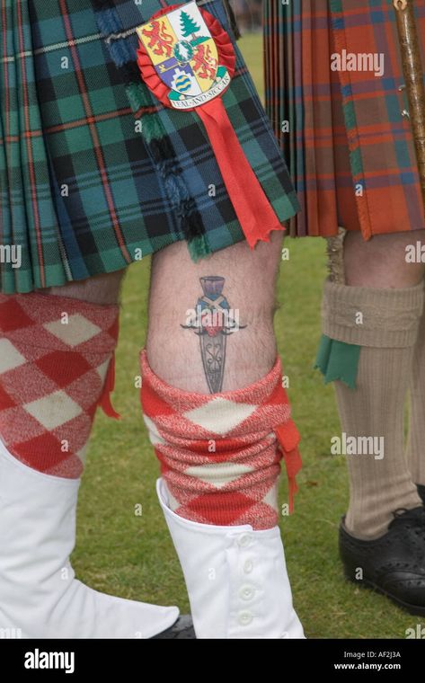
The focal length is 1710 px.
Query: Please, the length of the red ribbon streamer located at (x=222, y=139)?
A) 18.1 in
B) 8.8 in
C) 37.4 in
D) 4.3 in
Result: B
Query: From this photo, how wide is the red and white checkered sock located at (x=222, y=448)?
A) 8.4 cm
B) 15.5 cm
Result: B
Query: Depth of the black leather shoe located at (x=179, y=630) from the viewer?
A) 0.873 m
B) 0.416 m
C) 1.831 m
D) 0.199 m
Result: C
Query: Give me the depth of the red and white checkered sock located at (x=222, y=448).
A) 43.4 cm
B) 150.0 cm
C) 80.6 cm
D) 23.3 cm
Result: B
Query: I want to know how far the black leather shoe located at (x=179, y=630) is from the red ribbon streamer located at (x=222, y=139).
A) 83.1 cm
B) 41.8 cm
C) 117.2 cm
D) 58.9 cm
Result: D
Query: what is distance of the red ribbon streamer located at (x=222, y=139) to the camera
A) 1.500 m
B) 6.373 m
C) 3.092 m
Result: A
